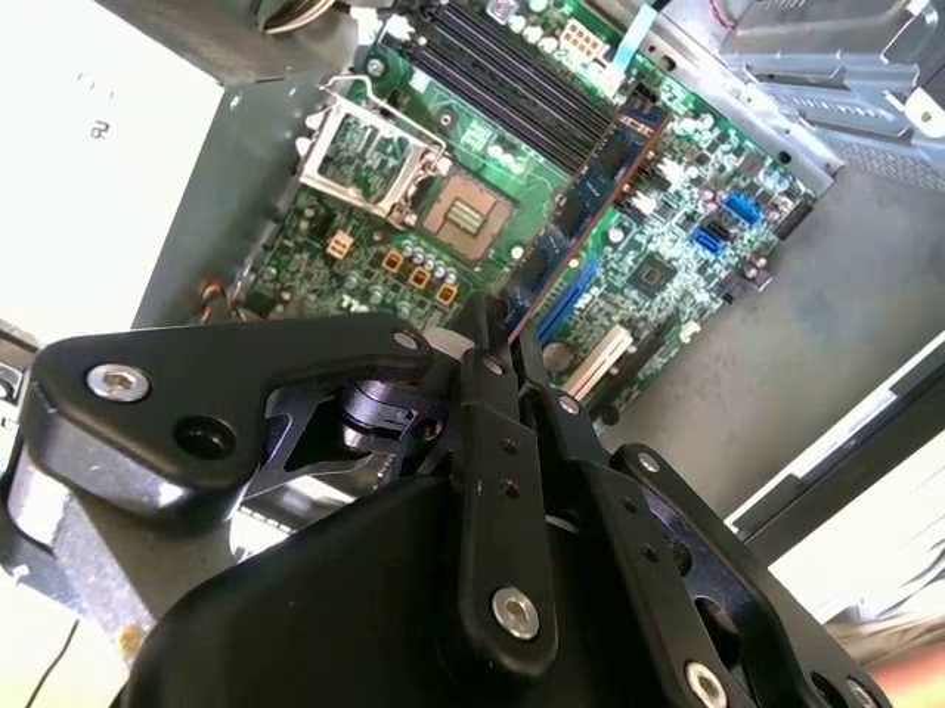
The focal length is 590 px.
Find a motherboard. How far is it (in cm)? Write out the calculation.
Position in the image: (451, 155)
Edge pixels: (306, 125), (768, 267)
Size in pixels = sqrt((768 - 306)^2 + (267 - 125)^2) = 483 px
True size ≈ 26.1 cm
Depth = focal length * true size / size in pixels = 590 * 26.1 / 483 = 31.9 cm
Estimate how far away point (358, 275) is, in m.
0.347
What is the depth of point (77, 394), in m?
0.065
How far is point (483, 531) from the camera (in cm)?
7.2
